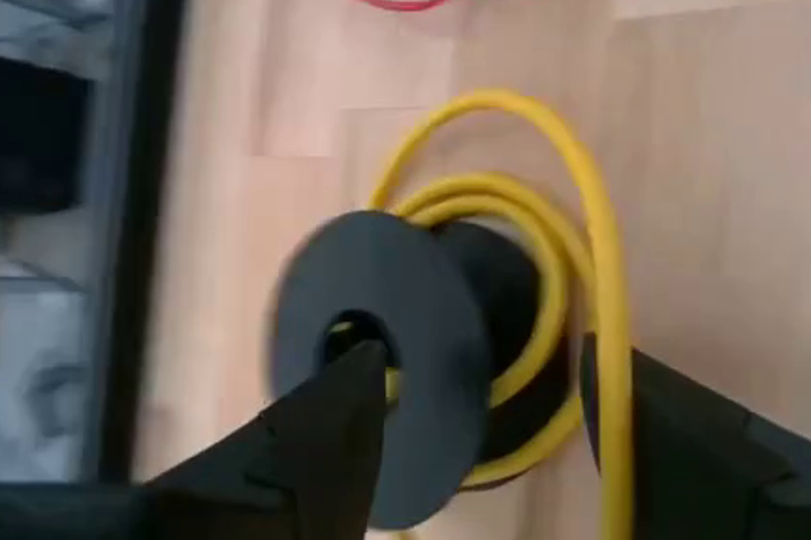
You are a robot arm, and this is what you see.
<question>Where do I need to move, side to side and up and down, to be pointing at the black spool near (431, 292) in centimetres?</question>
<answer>left: 1.1 cm, then up: 0.6 cm</answer>
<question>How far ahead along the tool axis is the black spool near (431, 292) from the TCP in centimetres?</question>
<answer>around 1.9 cm</answer>
